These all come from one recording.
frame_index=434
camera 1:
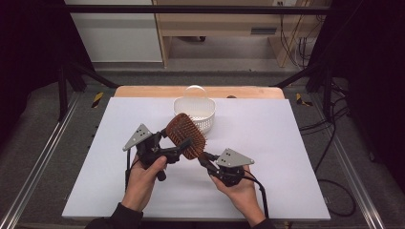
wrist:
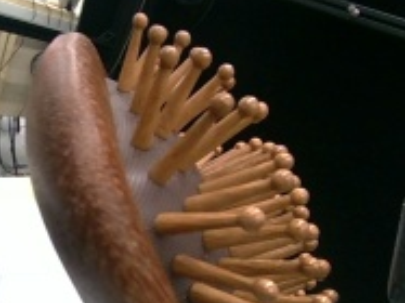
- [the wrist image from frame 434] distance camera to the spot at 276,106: 1.41 meters
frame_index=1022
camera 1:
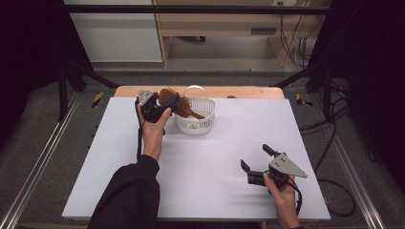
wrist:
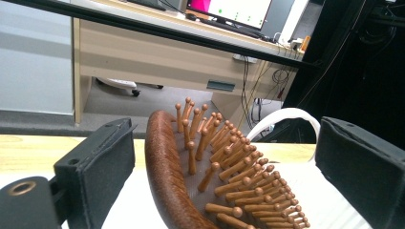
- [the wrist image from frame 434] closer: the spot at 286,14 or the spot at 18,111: The spot at 286,14
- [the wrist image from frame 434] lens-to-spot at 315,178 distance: 1.34 meters
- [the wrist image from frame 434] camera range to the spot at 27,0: 1.53 meters
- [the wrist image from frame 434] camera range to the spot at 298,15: 1.35 meters
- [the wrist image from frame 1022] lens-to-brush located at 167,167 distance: 0.07 meters
